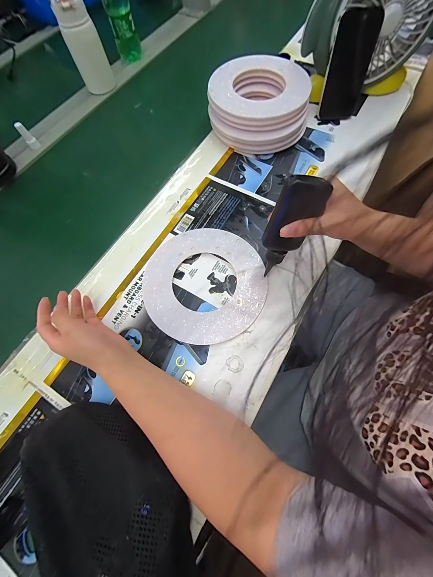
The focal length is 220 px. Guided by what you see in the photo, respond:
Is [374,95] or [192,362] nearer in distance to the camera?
[192,362]

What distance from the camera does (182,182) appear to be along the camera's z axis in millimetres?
436

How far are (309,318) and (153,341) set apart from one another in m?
0.38

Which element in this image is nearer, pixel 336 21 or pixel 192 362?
pixel 192 362

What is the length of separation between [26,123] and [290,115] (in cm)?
110.8

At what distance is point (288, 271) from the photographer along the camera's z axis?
13.79 inches

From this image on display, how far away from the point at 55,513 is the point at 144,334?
202 mm

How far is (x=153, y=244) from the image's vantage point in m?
0.40

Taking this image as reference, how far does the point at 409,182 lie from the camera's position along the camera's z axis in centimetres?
42.2

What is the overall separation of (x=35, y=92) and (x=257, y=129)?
40.37 inches

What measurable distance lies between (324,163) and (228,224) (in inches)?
9.47

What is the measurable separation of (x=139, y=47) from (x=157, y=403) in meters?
0.87

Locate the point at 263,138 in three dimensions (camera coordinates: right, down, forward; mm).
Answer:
(89, -287, 427)

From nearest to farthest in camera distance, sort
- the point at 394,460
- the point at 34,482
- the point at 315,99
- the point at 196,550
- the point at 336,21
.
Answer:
the point at 394,460 < the point at 34,482 < the point at 196,550 < the point at 336,21 < the point at 315,99

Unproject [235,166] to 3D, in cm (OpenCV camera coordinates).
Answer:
(3.8, -24.8, 45.3)

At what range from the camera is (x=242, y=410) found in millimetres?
295

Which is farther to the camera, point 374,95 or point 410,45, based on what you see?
point 374,95

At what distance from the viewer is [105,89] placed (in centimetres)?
57.4

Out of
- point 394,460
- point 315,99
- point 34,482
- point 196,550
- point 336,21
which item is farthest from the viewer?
point 315,99

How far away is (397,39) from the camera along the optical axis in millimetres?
429

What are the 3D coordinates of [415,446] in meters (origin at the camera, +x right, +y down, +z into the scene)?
(0.179, 0.142, 0.202)

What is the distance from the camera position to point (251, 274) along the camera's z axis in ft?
1.17

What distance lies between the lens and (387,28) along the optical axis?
402 mm
